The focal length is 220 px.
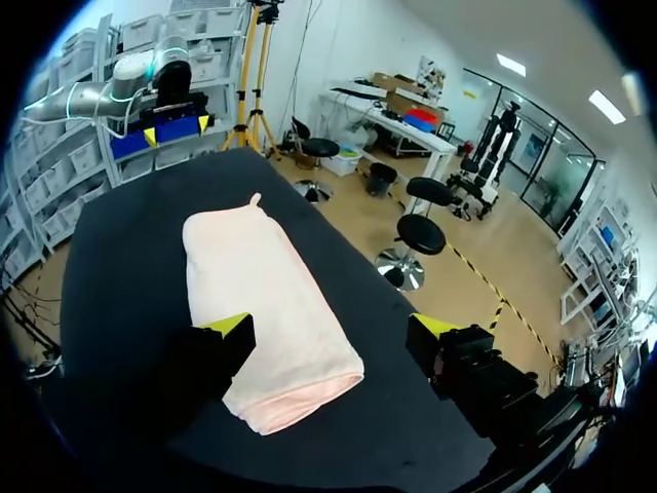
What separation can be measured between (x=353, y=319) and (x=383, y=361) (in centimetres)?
8.1

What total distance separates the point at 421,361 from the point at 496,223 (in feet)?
9.366

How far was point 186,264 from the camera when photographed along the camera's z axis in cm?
33.5

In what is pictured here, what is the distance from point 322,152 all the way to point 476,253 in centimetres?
157.9

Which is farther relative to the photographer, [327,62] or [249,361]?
[327,62]

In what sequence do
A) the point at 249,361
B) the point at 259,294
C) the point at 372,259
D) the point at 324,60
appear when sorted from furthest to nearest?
the point at 324,60 → the point at 372,259 → the point at 259,294 → the point at 249,361

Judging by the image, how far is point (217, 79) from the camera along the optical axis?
3.735ft

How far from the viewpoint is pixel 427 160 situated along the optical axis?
292.9cm

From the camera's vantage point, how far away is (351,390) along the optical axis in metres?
0.243

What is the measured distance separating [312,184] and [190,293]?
1.594 m

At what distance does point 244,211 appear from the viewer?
0.376m

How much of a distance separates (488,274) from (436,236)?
34.64 inches

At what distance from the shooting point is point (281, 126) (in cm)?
197.3

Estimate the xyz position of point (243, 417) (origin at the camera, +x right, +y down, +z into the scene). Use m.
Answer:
(-0.108, 0.207, 0.180)

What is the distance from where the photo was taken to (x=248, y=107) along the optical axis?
1560mm

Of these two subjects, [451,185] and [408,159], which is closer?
[451,185]

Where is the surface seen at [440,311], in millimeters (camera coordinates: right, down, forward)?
(683, 430, 1212)

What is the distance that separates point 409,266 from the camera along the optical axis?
1331mm

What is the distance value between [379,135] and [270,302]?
2.875 meters

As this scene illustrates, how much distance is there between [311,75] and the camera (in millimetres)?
1704

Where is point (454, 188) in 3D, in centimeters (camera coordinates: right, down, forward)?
(143.8, -66.4, 223.8)

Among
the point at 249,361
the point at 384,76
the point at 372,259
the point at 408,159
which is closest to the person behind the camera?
the point at 249,361
